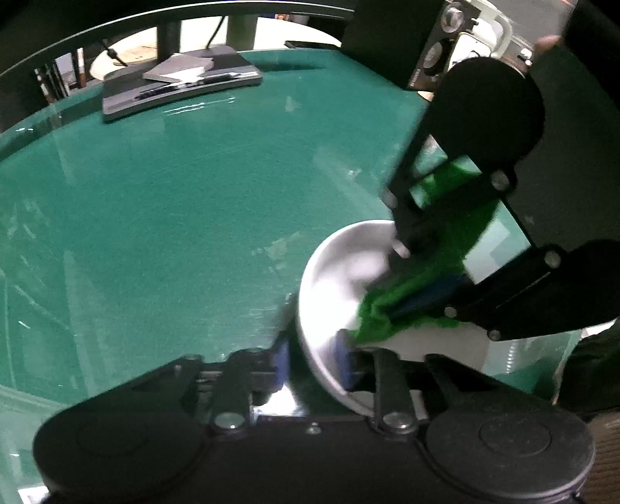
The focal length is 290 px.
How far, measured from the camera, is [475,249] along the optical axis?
0.251 m

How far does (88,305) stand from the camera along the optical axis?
0.149 metres

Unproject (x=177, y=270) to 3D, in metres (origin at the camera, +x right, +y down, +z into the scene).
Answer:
(-0.092, 0.002, 0.178)

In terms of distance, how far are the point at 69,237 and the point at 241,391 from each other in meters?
0.208

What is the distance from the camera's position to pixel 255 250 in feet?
0.652

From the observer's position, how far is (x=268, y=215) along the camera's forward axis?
0.217m

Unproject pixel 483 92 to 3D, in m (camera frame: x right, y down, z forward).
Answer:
(0.055, -0.057, 0.069)

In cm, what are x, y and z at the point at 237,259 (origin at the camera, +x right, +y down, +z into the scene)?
(-5.3, -0.6, 19.2)

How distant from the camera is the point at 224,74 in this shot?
0.302 metres

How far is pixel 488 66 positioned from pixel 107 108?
14.92 inches

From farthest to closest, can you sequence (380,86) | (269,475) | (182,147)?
(380,86) → (182,147) → (269,475)

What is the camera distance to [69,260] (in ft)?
0.521

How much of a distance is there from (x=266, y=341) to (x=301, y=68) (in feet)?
1.442

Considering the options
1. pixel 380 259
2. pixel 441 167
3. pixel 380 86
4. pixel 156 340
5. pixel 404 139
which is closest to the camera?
pixel 441 167

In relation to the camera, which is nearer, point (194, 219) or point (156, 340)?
point (156, 340)

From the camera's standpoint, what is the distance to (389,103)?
0.383 meters

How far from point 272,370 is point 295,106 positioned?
31.9cm

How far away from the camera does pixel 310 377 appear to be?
0.531 ft

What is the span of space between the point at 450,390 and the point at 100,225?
0.804 ft

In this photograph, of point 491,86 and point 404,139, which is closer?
point 491,86

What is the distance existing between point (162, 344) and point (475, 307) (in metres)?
0.170

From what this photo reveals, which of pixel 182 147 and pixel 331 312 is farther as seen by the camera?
pixel 182 147

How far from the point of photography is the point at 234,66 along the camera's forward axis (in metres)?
0.327
